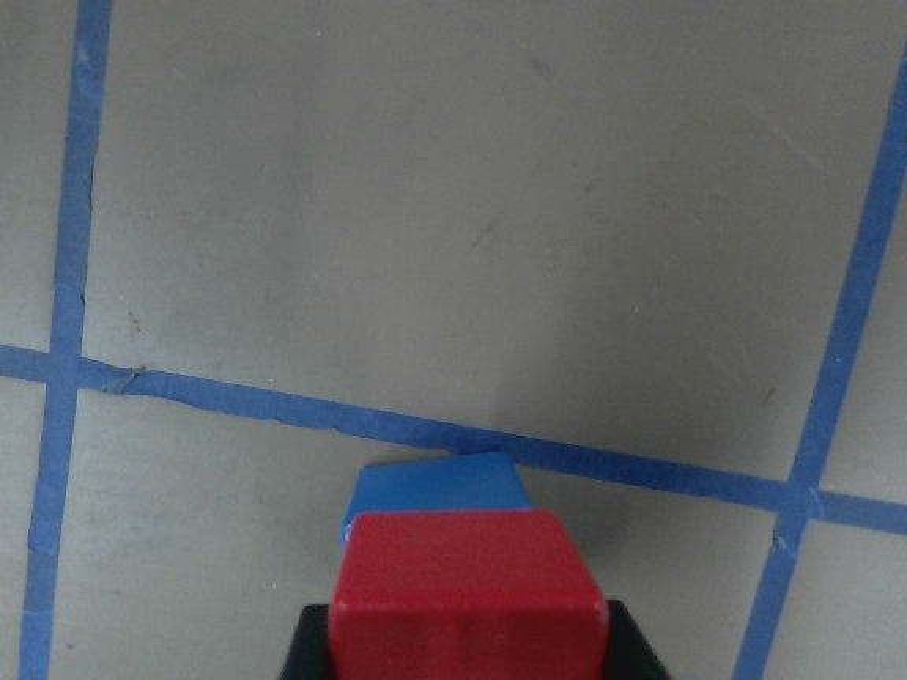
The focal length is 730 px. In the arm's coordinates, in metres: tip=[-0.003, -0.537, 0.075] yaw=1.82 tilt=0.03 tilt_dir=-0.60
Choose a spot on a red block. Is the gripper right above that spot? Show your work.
Red block: pixel (466, 631)
Where the gripper would land: (461, 646)
Offset right in the image ≈ -0.001 m
Offset up in the image ≈ 0.020 m
Image right, in the arm's axes = (cos(yaw), sin(yaw)) = (cos(1.82), sin(1.82)) = (-0.247, 0.969)
Image up, in the arm's axes = (-sin(yaw), cos(yaw)) = (-0.969, -0.247)
Move = offset right × image right + offset up × image up = -0.001 × (-0.247, 0.969) + 0.020 × (-0.969, -0.247) = (-0.019, -0.006) m
Target = tip + move = (-0.003, -0.537) + (-0.019, -0.006) = (-0.022, -0.543) m
Length of the move = √((-0.019)² + (-0.006)²) = 0.01992 m
Lined up (within 0.02 m)? 0.01992 < 0.02, so yes
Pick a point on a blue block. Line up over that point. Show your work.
Blue block: pixel (433, 487)
Where the gripper would land: (461, 646)
Offset right in the image ≈ -0.006 m
Offset up in the image ≈ 0.022 m
Image right, in the arm's axes = (cos(yaw), sin(yaw)) = (cos(1.82), sin(1.82)) = (-0.247, 0.969)
Image up, in the arm's axes = (-sin(yaw), cos(yaw)) = (-0.969, -0.247)
Move = offset right × image right + offset up × image up = -0.006 × (-0.247, 0.969) + 0.022 × (-0.969, -0.247) = (-0.020, -0.011) m
Target = tip + move = (-0.003, -0.537) + (-0.020, -0.011) = (-0.023, -0.548) m
Length of the move = √((-0.020)² + (-0.011)²) = 0.023 m
Lined up to begin with (within 0.02 m)? 0.023 ≥ 0.02, so no
